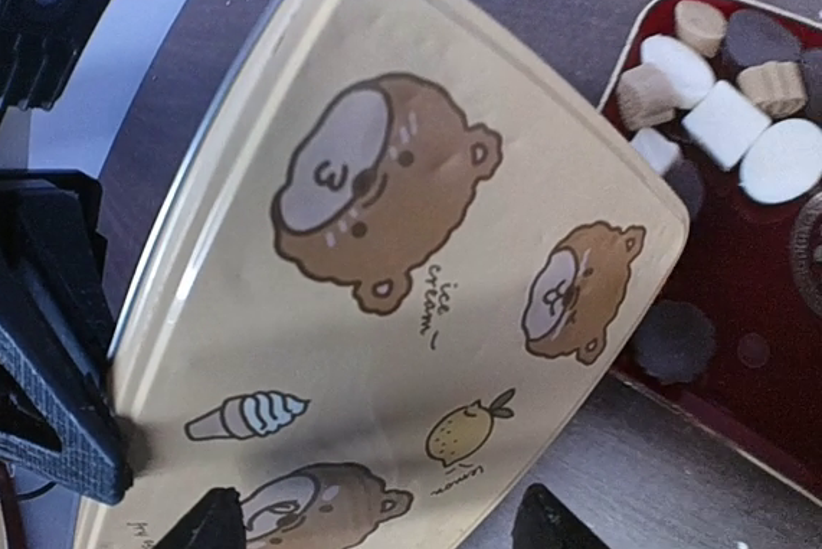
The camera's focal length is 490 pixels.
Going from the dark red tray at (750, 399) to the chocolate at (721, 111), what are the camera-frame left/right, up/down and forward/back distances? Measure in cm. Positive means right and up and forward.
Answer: -0.5, +10.7, +1.2
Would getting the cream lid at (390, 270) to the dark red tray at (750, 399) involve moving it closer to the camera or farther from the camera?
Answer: farther
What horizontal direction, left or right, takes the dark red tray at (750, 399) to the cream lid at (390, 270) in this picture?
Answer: left
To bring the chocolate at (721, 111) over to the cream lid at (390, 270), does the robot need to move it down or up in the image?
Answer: down
